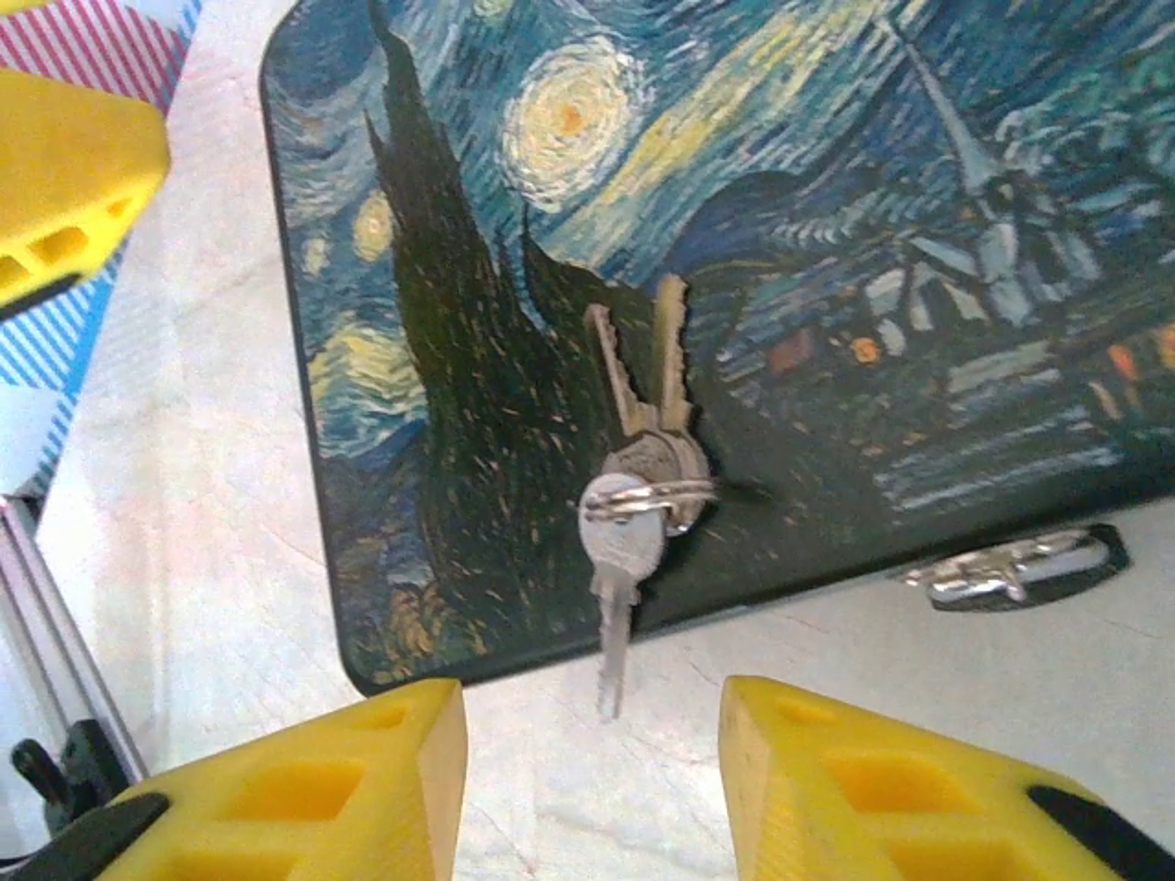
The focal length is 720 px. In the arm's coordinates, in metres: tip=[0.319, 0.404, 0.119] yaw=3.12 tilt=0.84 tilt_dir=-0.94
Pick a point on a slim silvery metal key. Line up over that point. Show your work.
Slim silvery metal key: at (615, 606)
Going straight down, the gripper lands at: (826, 643)
Error right in the picture ≈ -0.006 m
Error up in the picture ≈ 0.013 m
Picture right, in the arm's axes = (cos(yaw), sin(yaw)) = (cos(3.12), sin(3.12)) = (-1.000, 0.022)
Picture up, in the arm's axes = (-sin(yaw), cos(yaw)) = (-0.022, -1.000)
Move = error right × picture right + error up × picture up = -0.006 × (-1.000, 0.022) + 0.013 × (-0.022, -1.000) = (0.006, -0.013) m
Target = tip + move = (0.319, 0.404) + (0.006, -0.013) = (0.325, 0.391) m
Distance to move = √(0.006² + (-0.013)²) = 0.014 m
Already lined up (within 0.02 m)? 0.014 < 0.02, so yes
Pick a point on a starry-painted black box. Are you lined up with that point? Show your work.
Starry-painted black box: at (459, 368)
Going straight down, the gripper lands at: (826, 643)
Error right in the picture ≈ -0.041 m
Error up in the picture ≈ 0.057 m
Picture right, in the arm's axes = (cos(yaw), sin(yaw)) = (cos(3.12), sin(3.12)) = (-1.000, 0.022)
Picture up, in the arm's axes = (-sin(yaw), cos(yaw)) = (-0.022, -1.000)
Move = error right × picture right + error up × picture up = -0.041 × (-1.000, 0.022) + 0.057 × (-0.022, -1.000) = (0.040, -0.058) m
Target = tip + move = (0.319, 0.404) + (0.040, -0.058) = (0.359, 0.346) m
Distance to move = √(0.040² + (-0.058)²) = 0.070 m
Lined up (within 0.02 m)? 0.070 ≥ 0.02, so no
